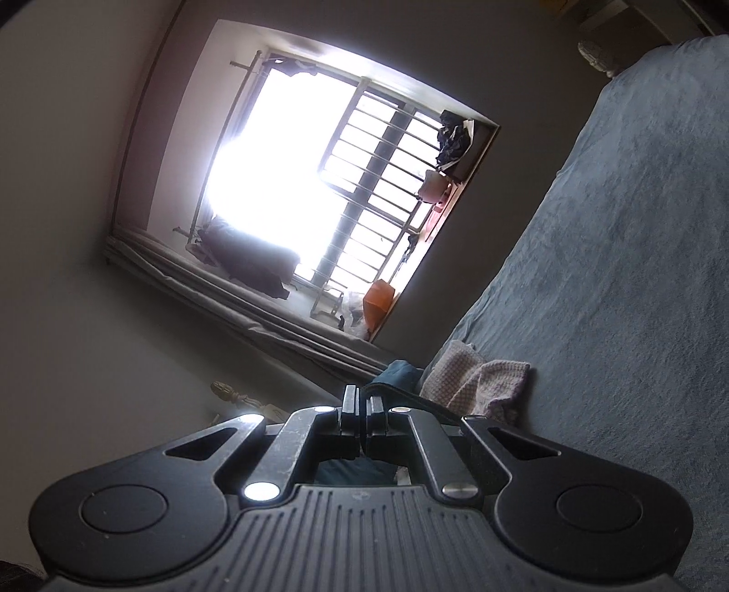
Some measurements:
What is the distance between the camera and point <489, 157>, in metres?
Estimated at 1.41 m.

Less than 0.8 m from the camera: is that where point <125, 195> is? Write 1 for yes and 0 for no.
0

Find the distance between point <295, 429> and the camera. (in metres)
0.08 m.

how far is point <125, 195> from point <295, 429> in real life
(in metres)
Estimated: 2.45 m.

Which would the camera see as farther away: point <173, 306> or point <388, 227>?
Point <388, 227> is deeper.

From the camera, how far is point <102, 428>, in metres?
Maybe 1.12 m.

I'd like the distance from the camera to point <426, 275>. (in metres)
Approximately 1.75 m.

